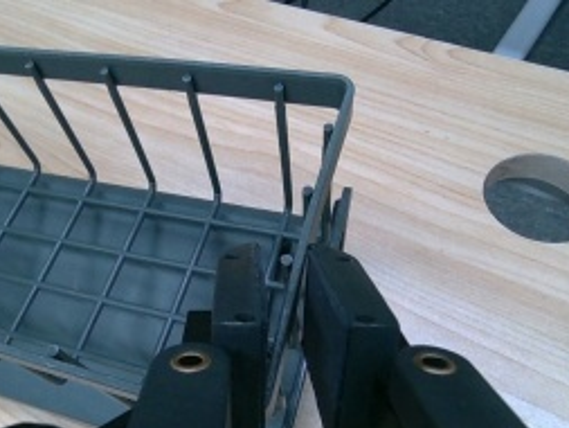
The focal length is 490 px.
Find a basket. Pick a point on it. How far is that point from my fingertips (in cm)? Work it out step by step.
Where the fingertips would meet: pixel (280, 298), depth ≈ 11.2 cm
Basket: pixel (19, 190), depth ≈ 22.6 cm
Ahead = object depth - fingertip depth = 22.6 - 11.2 = 11.4 cm
Right of the fingertips ≈ -11.2 cm
Down from the fingertips ≈ -4.3 cm
Total distance = sqrt(ahead^2 + right^2 + down^2) = sqrt(11.4^2 + (-11.2)^2 + (-4.3)^2) = 16.5 cm
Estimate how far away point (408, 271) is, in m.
0.211
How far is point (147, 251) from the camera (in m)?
0.206
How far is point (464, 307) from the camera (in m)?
0.199
